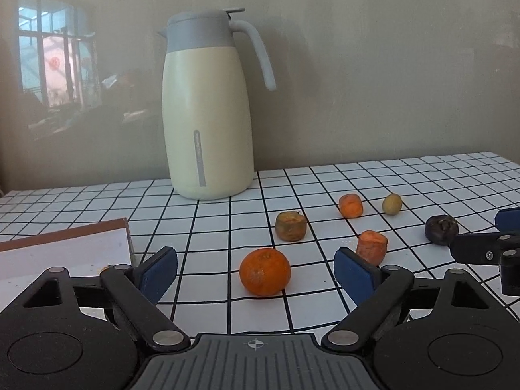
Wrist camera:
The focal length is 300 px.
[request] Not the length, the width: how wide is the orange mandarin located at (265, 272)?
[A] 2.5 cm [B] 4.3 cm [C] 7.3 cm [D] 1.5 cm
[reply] B
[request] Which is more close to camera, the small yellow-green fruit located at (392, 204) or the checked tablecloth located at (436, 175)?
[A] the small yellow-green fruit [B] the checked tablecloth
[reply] A
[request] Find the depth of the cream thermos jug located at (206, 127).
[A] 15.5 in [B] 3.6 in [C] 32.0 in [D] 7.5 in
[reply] A
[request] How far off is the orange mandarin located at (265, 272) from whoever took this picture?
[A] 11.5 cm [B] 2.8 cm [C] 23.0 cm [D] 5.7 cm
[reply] C
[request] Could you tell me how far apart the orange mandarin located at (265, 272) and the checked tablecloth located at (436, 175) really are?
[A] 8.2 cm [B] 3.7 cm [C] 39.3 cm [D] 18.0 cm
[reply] C
